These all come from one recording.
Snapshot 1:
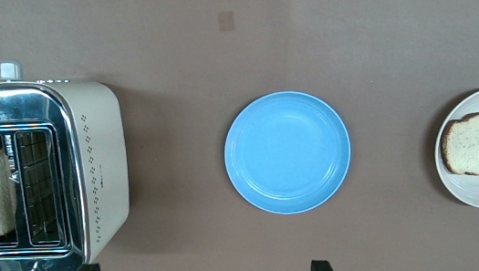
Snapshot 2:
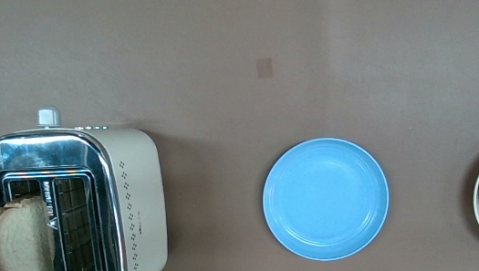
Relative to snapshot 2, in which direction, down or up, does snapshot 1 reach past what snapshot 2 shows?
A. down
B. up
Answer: A.
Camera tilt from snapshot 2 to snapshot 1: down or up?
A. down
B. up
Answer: A.
